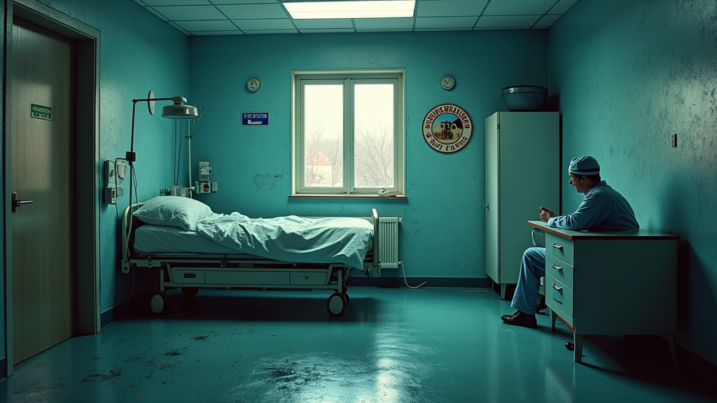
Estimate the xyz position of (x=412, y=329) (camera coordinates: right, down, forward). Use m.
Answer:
(0.42, 1.00, 4.18)

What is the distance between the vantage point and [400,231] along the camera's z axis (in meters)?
5.93

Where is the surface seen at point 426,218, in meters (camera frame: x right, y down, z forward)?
(0.74, 0.19, 5.90)

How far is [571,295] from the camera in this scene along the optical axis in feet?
11.1

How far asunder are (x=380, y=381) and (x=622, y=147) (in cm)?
251

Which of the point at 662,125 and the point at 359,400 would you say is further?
the point at 662,125

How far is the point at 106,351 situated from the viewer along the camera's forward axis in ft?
12.0

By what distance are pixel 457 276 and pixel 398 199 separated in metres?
1.06

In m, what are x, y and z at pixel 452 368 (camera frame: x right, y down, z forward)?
(0.57, 1.02, 3.29)

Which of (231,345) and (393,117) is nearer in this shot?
(231,345)

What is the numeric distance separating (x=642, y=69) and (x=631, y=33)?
0.31m

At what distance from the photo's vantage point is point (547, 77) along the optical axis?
5.77 meters

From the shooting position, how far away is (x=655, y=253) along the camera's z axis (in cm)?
328

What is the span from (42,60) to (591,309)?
3.97m

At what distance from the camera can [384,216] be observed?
593cm

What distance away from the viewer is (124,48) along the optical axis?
4566 mm

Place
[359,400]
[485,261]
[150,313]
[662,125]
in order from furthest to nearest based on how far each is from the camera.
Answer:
1. [485,261]
2. [150,313]
3. [662,125]
4. [359,400]

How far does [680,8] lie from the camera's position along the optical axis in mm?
3242

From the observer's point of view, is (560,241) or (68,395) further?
(560,241)

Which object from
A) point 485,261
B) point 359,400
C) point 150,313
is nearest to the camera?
point 359,400

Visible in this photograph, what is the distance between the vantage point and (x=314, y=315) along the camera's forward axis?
15.2ft

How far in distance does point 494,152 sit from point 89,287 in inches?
149

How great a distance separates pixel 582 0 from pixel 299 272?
3423 mm
